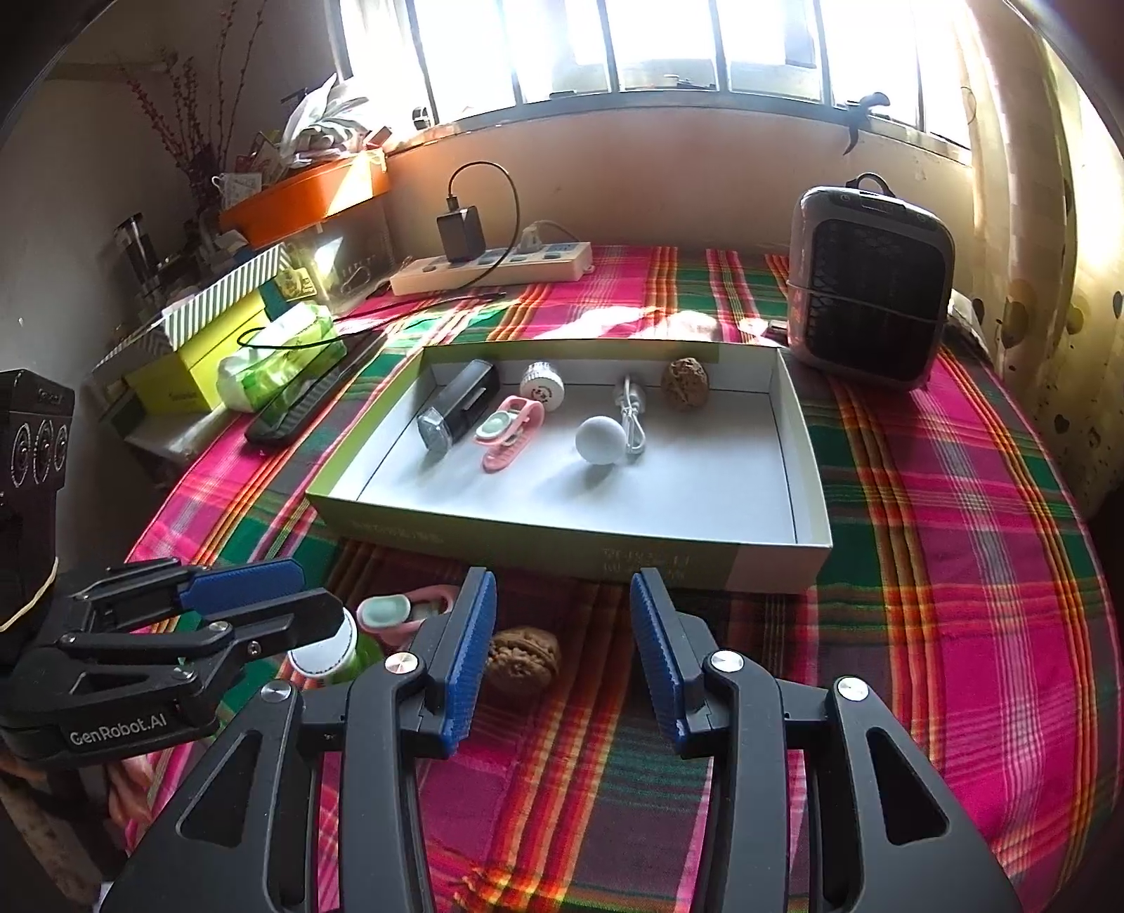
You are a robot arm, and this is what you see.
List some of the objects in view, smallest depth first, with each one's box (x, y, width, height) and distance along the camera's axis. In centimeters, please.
1. pink clip: [356, 584, 103, 67]; 16.0 cm
2. black portable heater: [788, 174, 167, 216]; 19.7 cm
3. shallow cardboard box: [308, 340, 524, 253]; 20.2 cm
4. white ball: [575, 416, 52, 50]; 21.7 cm
5. white cable: [616, 376, 30, 81]; 24.4 cm
6. pink clip: [474, 395, 71, 78]; 24.8 cm
7. white bottle cap: [519, 362, 46, 50]; 25.2 cm
8. orange planter: [219, 150, 170, 99]; 41.0 cm
9. white power strip: [391, 242, 202, 53]; 41.9 cm
10. black power adapter: [436, 195, 51, 68]; 44.4 cm

